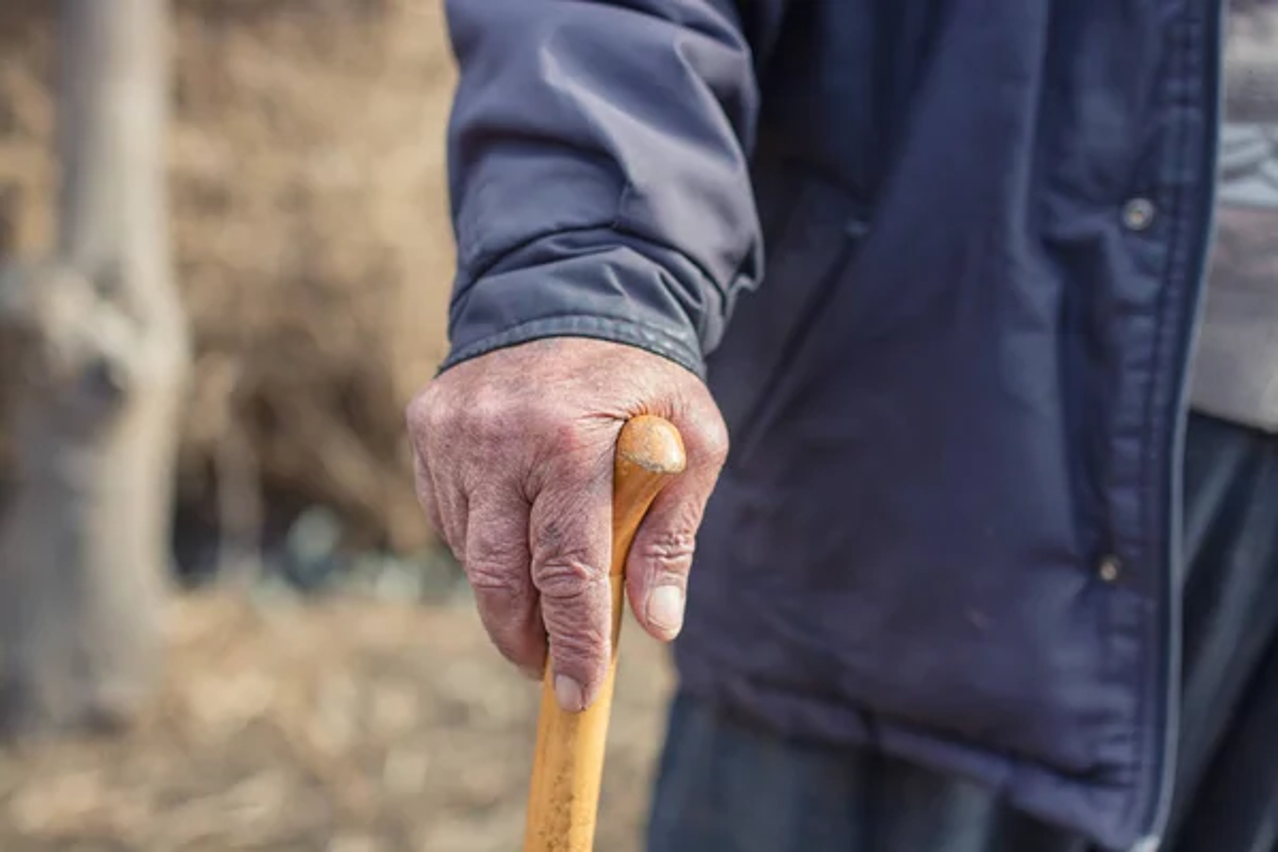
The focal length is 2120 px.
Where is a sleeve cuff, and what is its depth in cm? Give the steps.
Position in the image: (586, 331)
Edge pixels: (454, 350), (699, 352)
Apparent span = √((699 - 454)² + (352 - 350)²) = 245 px
Physical span ≈ 11.5 cm
Distance from the camera = focal length · physical span / apparent span = 2120 · 11.5 / 245 = 99.5 cm
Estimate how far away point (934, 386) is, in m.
1.16
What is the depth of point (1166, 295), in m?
1.11
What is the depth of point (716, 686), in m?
1.29
